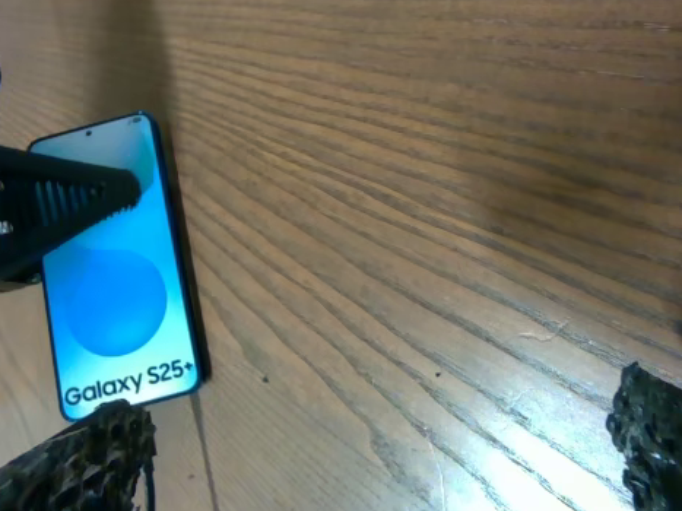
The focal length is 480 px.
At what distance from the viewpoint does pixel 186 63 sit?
26.2 cm

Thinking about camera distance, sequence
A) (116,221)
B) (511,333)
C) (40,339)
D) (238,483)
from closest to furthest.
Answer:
(511,333), (238,483), (116,221), (40,339)

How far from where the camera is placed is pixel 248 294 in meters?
0.223

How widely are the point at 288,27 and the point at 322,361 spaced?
142 millimetres

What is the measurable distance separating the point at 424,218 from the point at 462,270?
22 mm

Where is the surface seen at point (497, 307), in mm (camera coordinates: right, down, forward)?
(47, 15, 140)

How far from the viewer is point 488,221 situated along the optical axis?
0.141m

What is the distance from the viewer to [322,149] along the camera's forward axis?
18.9 centimetres

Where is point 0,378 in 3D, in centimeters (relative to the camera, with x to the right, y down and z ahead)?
(-39.1, 14.2, 55.7)

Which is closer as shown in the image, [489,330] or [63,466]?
[63,466]

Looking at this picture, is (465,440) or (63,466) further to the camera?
(465,440)

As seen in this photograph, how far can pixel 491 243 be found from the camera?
14.1cm

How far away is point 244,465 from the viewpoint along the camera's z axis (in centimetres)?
22.8

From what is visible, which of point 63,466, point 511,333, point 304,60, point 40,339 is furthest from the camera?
point 40,339

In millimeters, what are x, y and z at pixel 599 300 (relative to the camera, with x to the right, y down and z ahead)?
(67, 12, 120)

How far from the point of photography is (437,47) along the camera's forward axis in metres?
0.153

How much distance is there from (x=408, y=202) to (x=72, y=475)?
11.9 cm

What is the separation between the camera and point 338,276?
0.184m

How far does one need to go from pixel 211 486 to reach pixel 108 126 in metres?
0.203

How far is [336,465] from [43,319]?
374mm

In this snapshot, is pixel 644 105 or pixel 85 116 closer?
pixel 644 105

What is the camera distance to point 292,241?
0.202 metres
